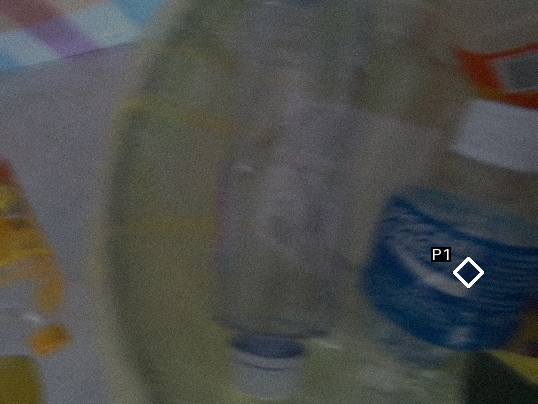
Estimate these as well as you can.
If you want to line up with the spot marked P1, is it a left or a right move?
right
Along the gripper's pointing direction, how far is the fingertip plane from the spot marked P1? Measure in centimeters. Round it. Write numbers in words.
six centimetres
